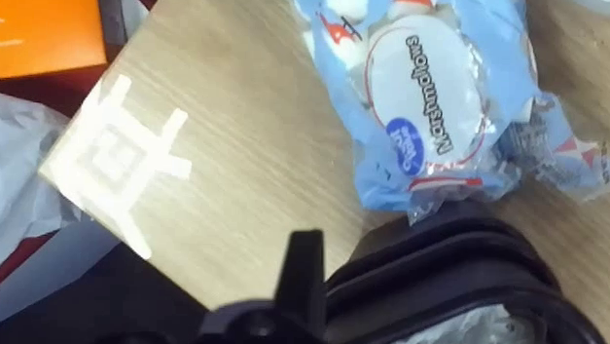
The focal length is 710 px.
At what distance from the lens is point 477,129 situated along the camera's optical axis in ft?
1.42

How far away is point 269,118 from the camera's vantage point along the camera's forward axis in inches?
21.34

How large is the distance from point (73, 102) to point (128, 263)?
75.2 cm

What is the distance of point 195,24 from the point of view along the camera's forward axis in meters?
0.54

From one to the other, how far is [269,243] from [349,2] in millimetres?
195

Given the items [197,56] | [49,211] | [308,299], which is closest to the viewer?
[308,299]

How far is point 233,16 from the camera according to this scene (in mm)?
538

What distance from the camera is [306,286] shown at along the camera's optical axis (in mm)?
132

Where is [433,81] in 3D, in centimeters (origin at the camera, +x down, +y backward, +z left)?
(-5.7, -43.9, -8.0)

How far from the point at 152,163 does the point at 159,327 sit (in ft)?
3.09

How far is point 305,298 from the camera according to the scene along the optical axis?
0.13m

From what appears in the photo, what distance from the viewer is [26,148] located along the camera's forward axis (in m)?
0.68

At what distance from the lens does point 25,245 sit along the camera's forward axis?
0.82 m

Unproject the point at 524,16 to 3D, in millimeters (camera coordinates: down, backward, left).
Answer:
(-106, -470, -149)

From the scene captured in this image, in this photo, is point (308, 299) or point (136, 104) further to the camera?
point (136, 104)

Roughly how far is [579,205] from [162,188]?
1.033 ft

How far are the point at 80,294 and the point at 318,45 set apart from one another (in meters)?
1.11

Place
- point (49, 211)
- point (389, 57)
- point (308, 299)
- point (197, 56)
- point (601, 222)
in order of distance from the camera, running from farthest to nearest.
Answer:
point (49, 211)
point (197, 56)
point (601, 222)
point (389, 57)
point (308, 299)

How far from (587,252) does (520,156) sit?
91 millimetres

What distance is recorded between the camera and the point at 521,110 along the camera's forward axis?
0.45m

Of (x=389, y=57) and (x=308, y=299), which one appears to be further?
(x=389, y=57)

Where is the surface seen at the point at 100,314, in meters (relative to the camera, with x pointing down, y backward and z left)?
(0.278, -1.455, 0.394)

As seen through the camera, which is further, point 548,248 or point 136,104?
point 136,104
